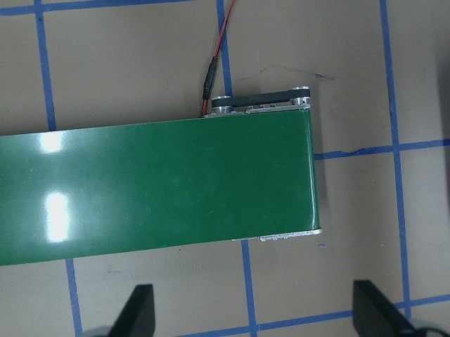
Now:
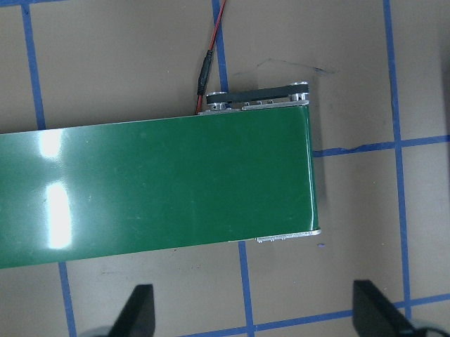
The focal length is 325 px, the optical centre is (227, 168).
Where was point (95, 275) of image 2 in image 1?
[101, 274]
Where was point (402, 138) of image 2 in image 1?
[400, 142]
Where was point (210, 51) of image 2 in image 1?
[215, 58]
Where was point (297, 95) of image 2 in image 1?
[298, 99]
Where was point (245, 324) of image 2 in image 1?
[247, 324]
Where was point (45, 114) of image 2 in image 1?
[56, 116]
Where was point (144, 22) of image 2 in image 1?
[152, 30]
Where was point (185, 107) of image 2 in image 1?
[191, 110]
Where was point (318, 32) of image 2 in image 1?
[319, 40]
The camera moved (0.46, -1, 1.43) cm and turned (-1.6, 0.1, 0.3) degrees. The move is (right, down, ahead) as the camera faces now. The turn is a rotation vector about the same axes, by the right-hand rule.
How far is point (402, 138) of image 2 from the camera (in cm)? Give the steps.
Same point in image 1: (400, 142)
Lens distortion: small
Corrected for the turn = (400, 142) rotated by (1.6, -0.1, -0.3) degrees = (400, 132)
Parallax in y = 132 - 138 = -6 px, too small to triangulate
Depth by eye ≈ 46.8 cm
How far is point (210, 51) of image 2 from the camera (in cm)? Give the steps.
Same point in image 1: (215, 58)
Lens distortion: small
Corrected for the turn = (215, 58) rotated by (1.6, -0.1, -0.3) degrees = (214, 48)
Parallax in x = 214 - 210 = 4 px, too small to triangulate
Depth by eye ≈ 42.8 cm
